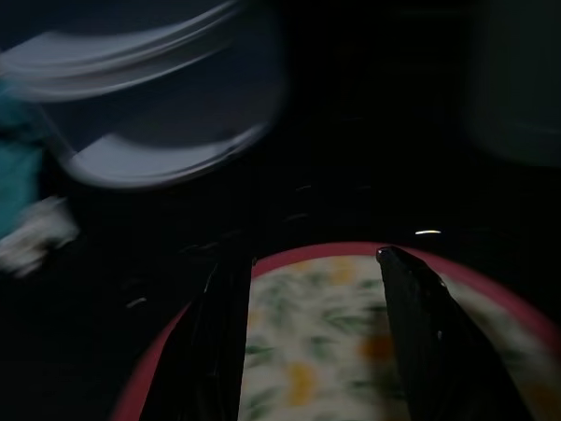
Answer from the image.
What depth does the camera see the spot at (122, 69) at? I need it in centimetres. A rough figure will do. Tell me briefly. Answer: Approximately 26 centimetres.
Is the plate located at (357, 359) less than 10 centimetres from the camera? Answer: nope
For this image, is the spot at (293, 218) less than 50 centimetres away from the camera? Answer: yep
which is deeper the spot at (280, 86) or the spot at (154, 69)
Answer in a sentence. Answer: The more distant is the spot at (280, 86).
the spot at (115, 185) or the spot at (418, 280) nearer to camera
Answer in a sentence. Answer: The nearer one is the spot at (418, 280).
